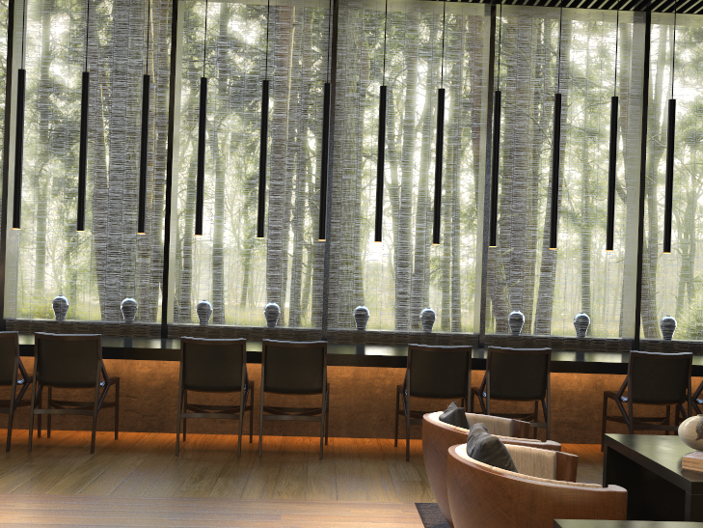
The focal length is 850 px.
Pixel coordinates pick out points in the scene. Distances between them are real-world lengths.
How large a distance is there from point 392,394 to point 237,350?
4.77 feet

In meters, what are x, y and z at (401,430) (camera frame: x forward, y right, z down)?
(6.84, 0.40, 1.34)

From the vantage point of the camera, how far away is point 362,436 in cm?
683

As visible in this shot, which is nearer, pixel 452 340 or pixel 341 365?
pixel 341 365

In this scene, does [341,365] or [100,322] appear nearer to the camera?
[341,365]

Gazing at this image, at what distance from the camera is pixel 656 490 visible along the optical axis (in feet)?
14.1

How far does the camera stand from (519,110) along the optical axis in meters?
8.20

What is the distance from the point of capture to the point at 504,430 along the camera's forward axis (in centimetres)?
447

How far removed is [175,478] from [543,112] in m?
4.99

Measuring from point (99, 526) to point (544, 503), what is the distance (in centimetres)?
235

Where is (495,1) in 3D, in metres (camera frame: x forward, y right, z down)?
(8.12, 1.36, -2.48)

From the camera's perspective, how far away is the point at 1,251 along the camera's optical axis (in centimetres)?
795

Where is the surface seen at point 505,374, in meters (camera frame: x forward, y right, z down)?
(6.12, 1.11, 0.79)

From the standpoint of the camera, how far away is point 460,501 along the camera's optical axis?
3.19 meters

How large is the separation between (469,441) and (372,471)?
237cm

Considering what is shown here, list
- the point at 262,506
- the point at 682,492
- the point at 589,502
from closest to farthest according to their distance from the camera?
the point at 589,502 → the point at 682,492 → the point at 262,506

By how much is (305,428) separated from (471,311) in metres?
14.7

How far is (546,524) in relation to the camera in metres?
2.95

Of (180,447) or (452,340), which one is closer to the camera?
(180,447)

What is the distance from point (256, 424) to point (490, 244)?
2.37m

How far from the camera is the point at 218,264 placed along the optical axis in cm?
2097

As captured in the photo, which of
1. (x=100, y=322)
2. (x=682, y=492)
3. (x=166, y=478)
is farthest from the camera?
(x=100, y=322)

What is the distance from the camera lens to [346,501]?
15.9ft
